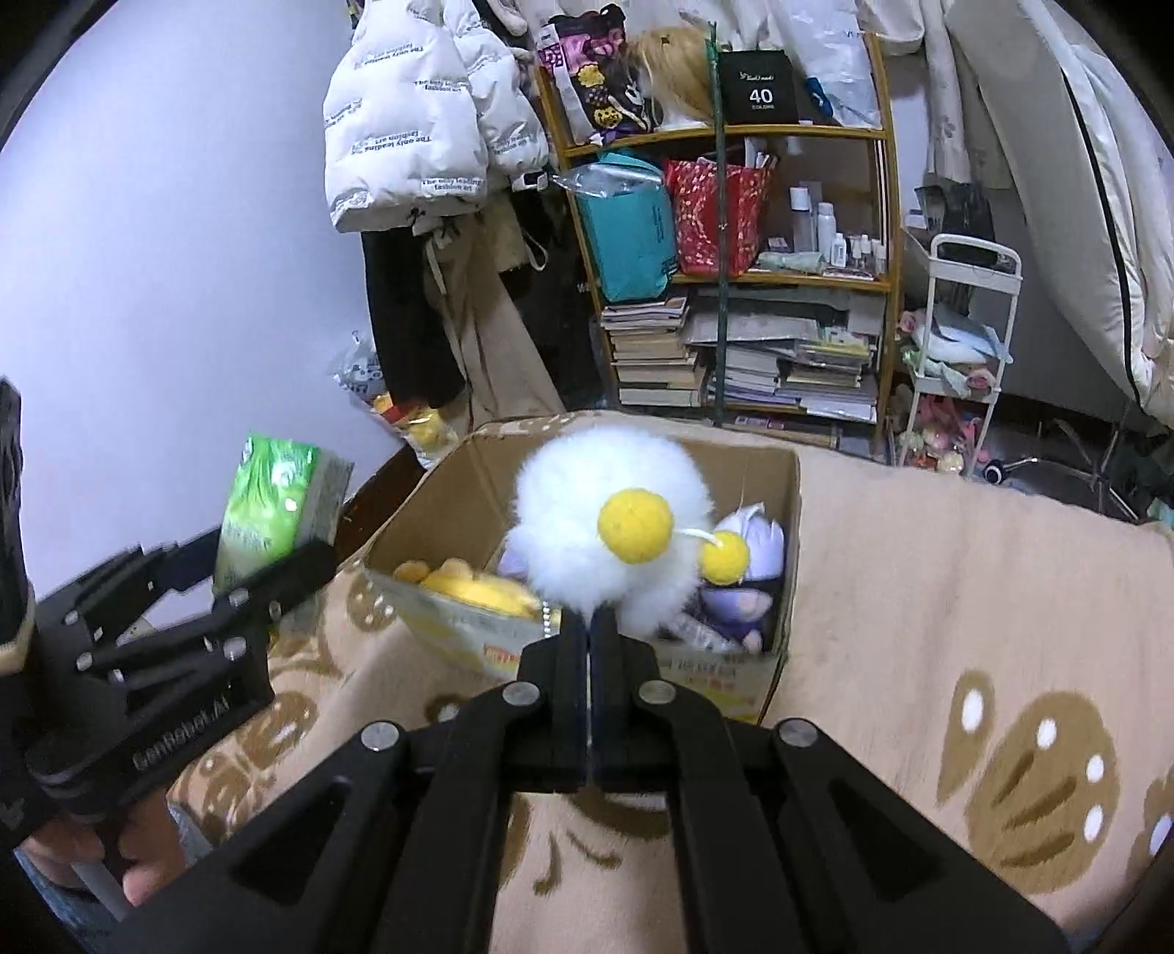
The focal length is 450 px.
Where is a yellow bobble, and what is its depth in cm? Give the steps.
Pixel: (633, 525)
Endpoints: (597, 526), (673, 526)
Span in the image = 673 - 597 = 76 px
Real span ≈ 1.8 cm
Depth = focal length × real span / span in the image = 450 × 1.8 / 76 = 10.7 cm
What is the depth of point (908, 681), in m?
0.223
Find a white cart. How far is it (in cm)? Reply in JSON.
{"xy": [939, 269], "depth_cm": 51.0}
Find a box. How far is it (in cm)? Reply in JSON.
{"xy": [458, 511], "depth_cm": 34.2}
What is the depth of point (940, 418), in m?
0.845
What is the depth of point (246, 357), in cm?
82.6
